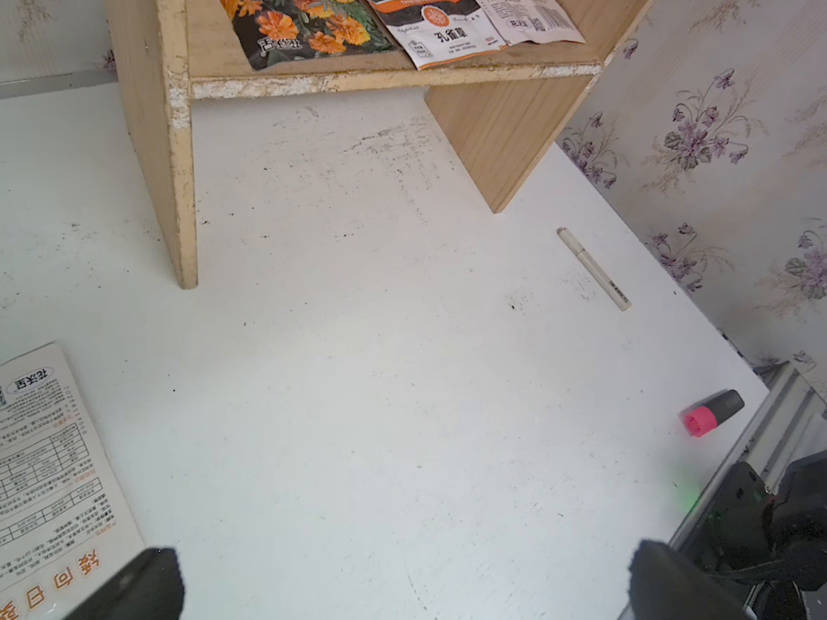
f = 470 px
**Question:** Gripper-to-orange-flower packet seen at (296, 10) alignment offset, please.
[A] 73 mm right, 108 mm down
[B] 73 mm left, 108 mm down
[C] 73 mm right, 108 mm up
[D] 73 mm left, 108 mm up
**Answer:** [D] 73 mm left, 108 mm up

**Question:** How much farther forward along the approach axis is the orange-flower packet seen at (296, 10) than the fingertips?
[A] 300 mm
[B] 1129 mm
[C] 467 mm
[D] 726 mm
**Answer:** [A] 300 mm

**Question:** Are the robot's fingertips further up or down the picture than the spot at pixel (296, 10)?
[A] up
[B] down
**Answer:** [B] down

